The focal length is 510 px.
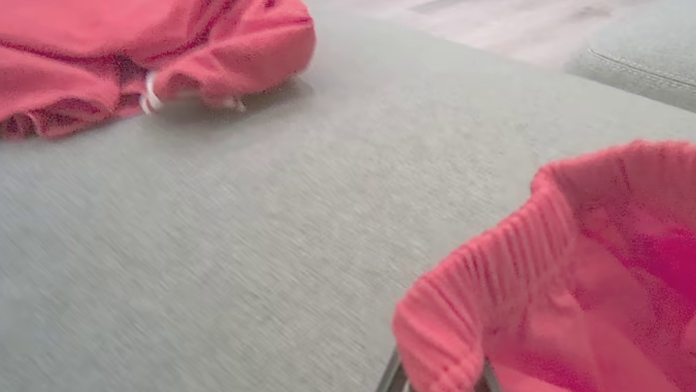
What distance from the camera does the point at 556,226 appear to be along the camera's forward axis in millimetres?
116

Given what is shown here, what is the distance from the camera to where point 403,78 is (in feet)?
1.10

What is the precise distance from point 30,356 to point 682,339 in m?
0.20

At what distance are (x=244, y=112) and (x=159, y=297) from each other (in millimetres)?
139

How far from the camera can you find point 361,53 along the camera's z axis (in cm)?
38.5

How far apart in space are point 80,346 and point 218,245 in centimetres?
5.7

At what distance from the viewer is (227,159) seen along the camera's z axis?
25.8 centimetres

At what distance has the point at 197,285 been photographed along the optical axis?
188mm

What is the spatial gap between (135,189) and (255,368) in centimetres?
12.3

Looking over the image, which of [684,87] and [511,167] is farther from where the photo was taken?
[684,87]

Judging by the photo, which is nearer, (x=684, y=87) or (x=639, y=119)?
(x=639, y=119)

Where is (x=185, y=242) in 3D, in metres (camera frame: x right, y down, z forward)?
(-0.062, 0.019, 0.209)

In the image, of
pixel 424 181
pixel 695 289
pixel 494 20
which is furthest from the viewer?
pixel 494 20

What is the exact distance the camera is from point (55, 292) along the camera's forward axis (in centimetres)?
19.6

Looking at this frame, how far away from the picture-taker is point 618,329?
11.7 cm

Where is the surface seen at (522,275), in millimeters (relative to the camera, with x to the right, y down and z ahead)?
(39, 17, 109)

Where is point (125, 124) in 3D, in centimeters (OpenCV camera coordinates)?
(-11.4, -3.5, 29.9)

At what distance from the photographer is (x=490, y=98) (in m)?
0.31

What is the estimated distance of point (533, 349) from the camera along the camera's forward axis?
0.11 meters

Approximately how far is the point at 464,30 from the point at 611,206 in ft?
5.46

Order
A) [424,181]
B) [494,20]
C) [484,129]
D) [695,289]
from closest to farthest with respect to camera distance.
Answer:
[695,289] < [424,181] < [484,129] < [494,20]

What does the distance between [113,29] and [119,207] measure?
0.436 ft

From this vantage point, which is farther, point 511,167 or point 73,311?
point 511,167
